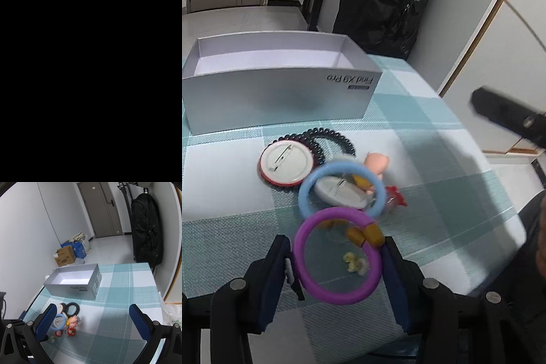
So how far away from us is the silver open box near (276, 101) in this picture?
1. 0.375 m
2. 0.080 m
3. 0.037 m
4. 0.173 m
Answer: 4
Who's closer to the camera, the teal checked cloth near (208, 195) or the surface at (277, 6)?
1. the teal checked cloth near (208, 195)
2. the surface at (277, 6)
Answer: 1
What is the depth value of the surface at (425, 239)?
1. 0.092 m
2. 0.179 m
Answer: 2
